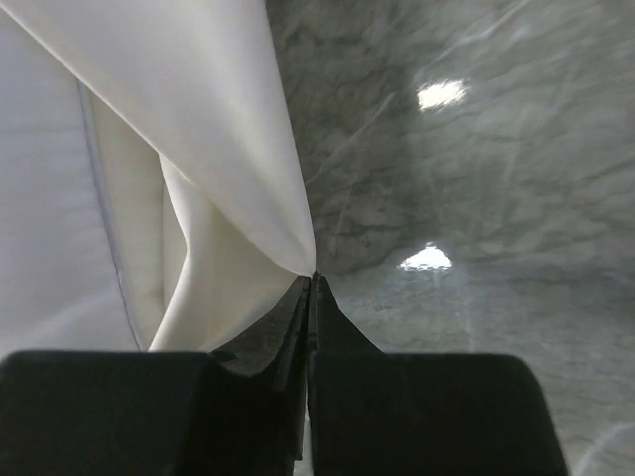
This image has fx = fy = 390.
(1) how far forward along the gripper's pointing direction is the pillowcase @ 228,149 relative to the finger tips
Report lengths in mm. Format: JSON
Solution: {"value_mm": 54}
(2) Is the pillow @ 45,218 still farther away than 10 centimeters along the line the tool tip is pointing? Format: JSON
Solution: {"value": false}
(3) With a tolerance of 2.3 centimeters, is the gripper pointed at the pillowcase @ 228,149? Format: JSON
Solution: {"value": false}
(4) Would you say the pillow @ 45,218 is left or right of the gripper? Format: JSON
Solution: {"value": "left"}
